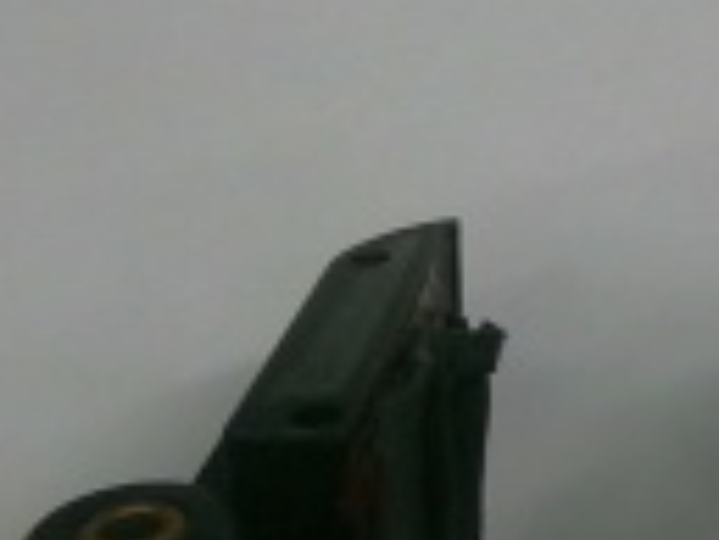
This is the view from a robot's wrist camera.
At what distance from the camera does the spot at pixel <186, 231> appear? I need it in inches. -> 6.6 in, roughly.
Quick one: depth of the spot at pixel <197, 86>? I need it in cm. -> 18.2 cm from the camera.
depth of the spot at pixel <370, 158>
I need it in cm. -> 17.1 cm or so.
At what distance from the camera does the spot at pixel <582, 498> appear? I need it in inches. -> Depth: 5.5 in.
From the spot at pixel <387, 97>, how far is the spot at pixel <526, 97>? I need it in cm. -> The distance is about 2.0 cm.
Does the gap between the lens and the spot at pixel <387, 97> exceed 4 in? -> yes
